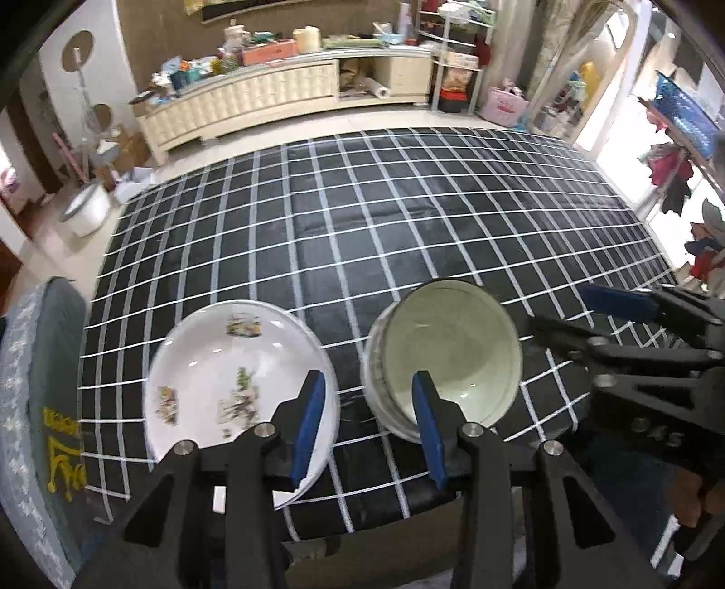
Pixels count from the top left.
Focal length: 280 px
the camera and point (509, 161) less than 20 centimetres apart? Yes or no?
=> No
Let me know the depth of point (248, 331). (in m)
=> Somewhere near 0.234 metres.
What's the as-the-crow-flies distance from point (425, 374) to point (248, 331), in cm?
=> About 17.8 centimetres.
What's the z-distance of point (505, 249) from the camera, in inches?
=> 13.1 inches from the camera.
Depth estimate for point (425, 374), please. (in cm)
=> About 11.2 centimetres from the camera.
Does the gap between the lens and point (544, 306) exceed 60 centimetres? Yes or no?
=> No
